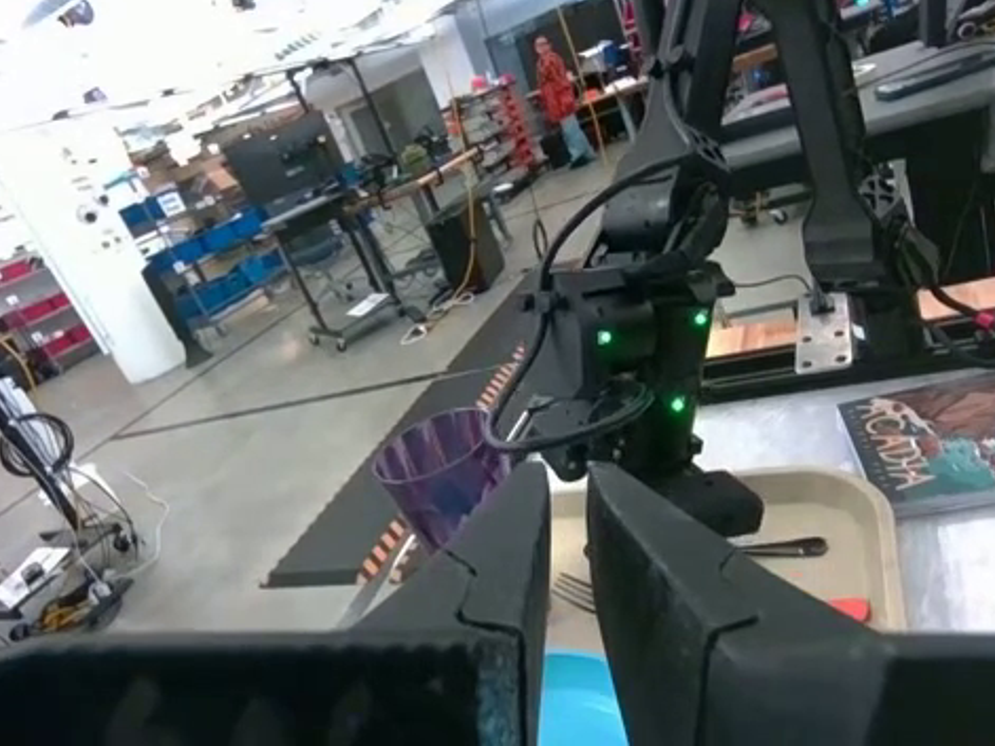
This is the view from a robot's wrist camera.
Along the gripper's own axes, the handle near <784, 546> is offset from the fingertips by nineteen centimetres right, twenty-three centimetres down and thirty-two centimetres forward.
